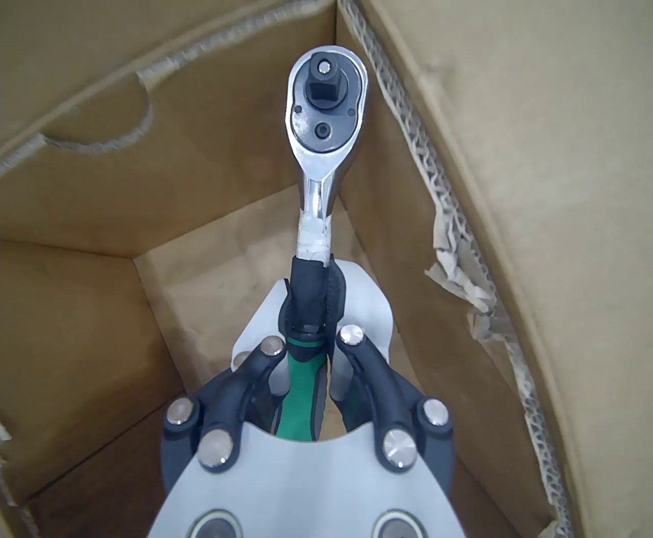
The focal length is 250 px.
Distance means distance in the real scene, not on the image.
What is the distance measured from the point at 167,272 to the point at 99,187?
118mm

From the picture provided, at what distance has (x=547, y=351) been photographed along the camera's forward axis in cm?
7.4

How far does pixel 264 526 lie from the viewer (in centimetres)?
4.5

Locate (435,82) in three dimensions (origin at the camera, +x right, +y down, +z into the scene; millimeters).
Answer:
(36, -57, 73)

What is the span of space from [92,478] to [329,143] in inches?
9.78

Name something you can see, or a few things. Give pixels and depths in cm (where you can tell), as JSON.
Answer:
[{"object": "ratchet wrench", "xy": [326, 107], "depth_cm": 9.1}, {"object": "cardboard box", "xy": [510, 153]}]

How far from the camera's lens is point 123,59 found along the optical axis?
8.4 cm

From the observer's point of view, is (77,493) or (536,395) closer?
(536,395)

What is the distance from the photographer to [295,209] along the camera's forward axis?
0.781 ft

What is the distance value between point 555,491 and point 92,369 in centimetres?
28.0

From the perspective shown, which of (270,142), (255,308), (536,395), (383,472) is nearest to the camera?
(383,472)

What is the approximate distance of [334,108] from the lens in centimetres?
9.1

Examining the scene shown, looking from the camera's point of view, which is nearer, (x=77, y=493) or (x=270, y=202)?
(x=77, y=493)

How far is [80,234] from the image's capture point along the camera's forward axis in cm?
17.1

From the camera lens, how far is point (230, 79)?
0.356ft

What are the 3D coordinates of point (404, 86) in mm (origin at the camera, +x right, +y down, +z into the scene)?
(28, -60, 80)

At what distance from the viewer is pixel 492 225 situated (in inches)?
2.90

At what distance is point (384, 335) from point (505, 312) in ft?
0.136
